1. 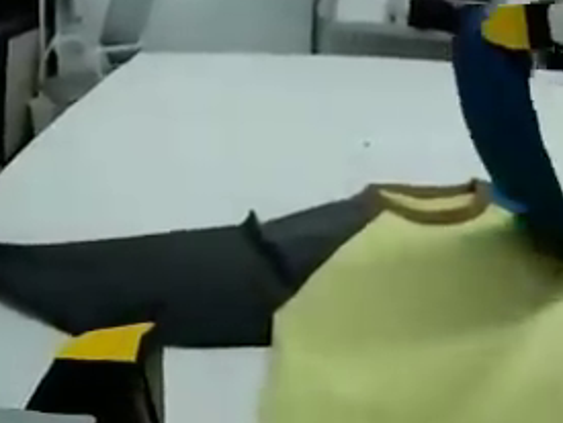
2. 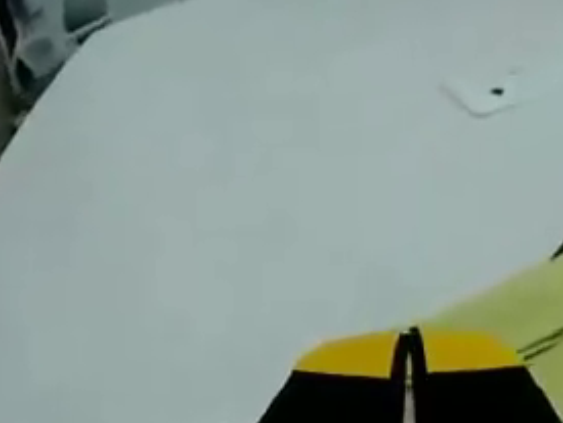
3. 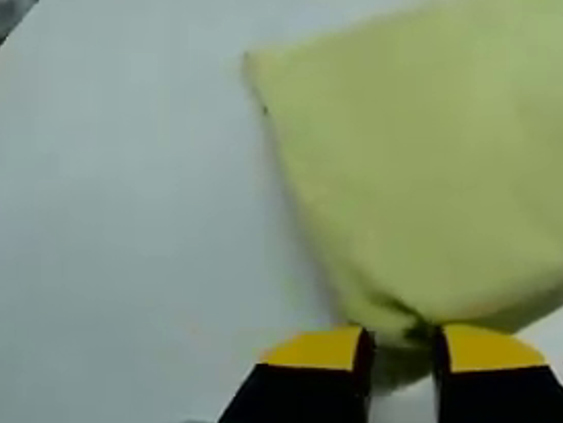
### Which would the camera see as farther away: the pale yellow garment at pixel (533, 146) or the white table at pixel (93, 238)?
The white table

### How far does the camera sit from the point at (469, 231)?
~5.5 inches

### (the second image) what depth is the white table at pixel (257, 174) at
~10.9 inches

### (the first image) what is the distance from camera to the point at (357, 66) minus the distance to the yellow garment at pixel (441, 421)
~29.6 inches

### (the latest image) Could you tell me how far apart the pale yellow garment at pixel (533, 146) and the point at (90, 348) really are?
~7.9 inches

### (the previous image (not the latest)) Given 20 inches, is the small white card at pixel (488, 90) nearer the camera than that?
Yes

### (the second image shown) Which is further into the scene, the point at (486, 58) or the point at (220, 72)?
The point at (220, 72)

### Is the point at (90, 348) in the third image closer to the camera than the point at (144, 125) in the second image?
Yes

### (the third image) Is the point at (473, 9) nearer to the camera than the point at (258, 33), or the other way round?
The point at (473, 9)

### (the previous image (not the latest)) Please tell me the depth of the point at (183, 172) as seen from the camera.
~11.8 inches

